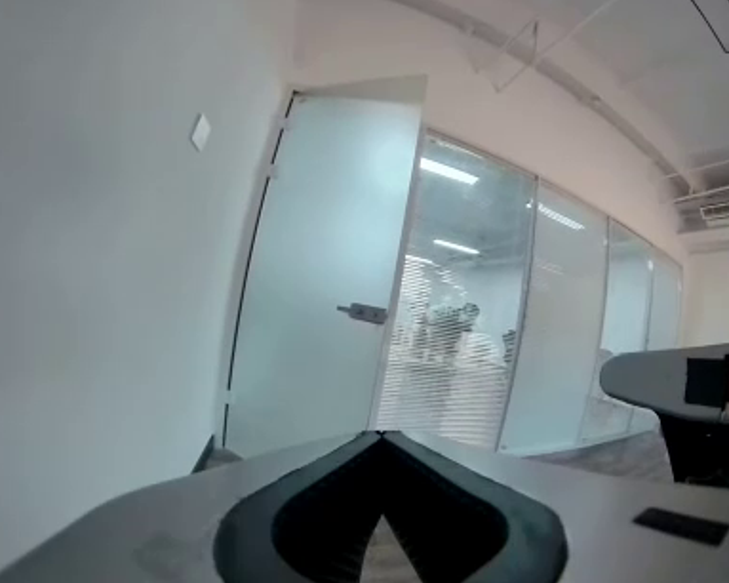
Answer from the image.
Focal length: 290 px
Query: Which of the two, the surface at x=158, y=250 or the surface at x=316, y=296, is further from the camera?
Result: surface at x=316, y=296
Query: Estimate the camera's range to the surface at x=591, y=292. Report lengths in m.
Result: 2.28
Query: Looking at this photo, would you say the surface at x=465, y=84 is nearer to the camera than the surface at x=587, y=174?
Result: Yes
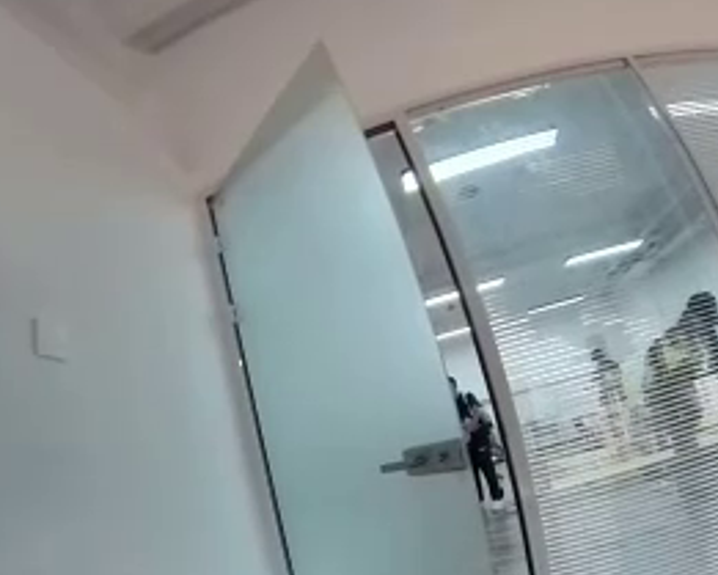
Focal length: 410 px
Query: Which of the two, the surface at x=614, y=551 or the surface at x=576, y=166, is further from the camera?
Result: surface at x=576, y=166
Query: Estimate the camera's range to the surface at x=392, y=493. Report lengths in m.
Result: 1.02
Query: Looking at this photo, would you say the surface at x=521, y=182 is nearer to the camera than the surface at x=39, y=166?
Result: No
